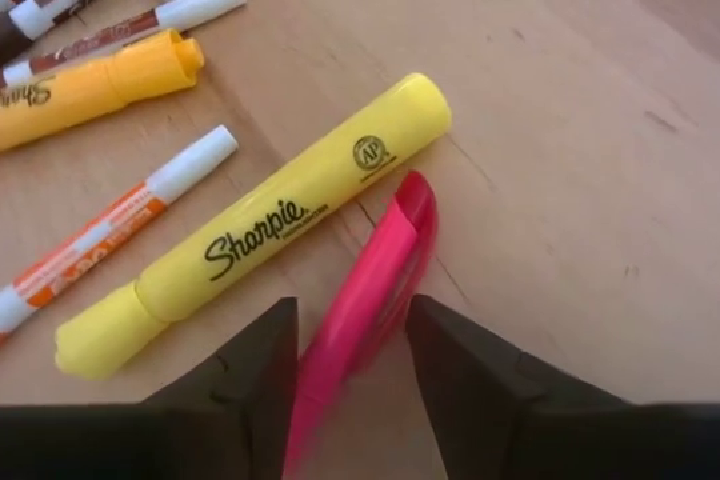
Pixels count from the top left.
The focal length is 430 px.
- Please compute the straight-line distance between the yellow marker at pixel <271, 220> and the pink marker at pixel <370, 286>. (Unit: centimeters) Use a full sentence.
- The distance of the yellow marker at pixel <271, 220> from the pink marker at pixel <370, 286> is about 3 cm.
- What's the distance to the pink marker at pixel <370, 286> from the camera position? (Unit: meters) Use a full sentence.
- From the lens, the pink marker at pixel <370, 286> is about 0.10 m away.
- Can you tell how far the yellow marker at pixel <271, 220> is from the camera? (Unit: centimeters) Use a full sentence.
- Measured from the camera, the yellow marker at pixel <271, 220> is 11 cm away.
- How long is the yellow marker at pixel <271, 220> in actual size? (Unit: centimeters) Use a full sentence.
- Judging from the image, the yellow marker at pixel <271, 220> is about 12 cm long.
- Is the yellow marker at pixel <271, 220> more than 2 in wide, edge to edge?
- No.
